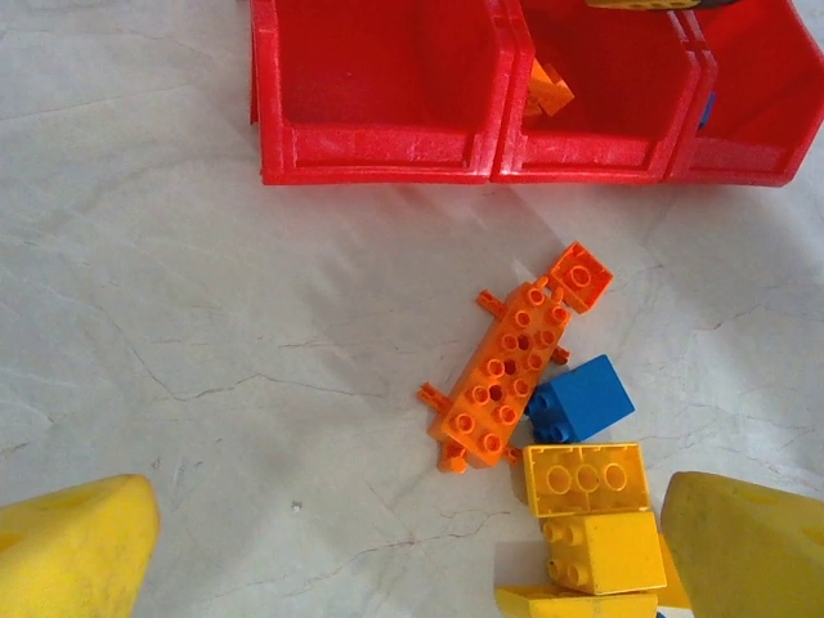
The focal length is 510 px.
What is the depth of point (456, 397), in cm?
24.0
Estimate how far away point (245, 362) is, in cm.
23.2
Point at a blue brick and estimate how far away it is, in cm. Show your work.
Location: (573, 406)
Edge pixels: (533, 427), (619, 384)
Apparent size = sqrt((619 - 533)**2 + (427 - 384)**2) = 96 px
Actual size ~ 4.8 cm
Depth = focal length * actual size / apparent size = 510 * 4.8 / 96 = 25.5 cm
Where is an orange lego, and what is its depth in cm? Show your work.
Location: (576, 273)
Edge pixels: (559, 259), (599, 297)
Apparent size = sqrt((599 - 559)**2 + (297 - 259)**2) = 55 px
Actual size ~ 3.2 cm
Depth = focal length * actual size / apparent size = 510 * 3.2 / 55 = 29.7 cm
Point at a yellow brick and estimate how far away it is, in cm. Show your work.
Location: (605, 554)
Edge pixels: (551, 559), (659, 546)
Apparent size = sqrt((659 - 551)**2 + (559 - 546)**2) = 109 px
Actual size ~ 4.9 cm
Depth = focal length * actual size / apparent size = 510 * 4.9 / 109 = 22.9 cm
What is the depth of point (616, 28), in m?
0.33
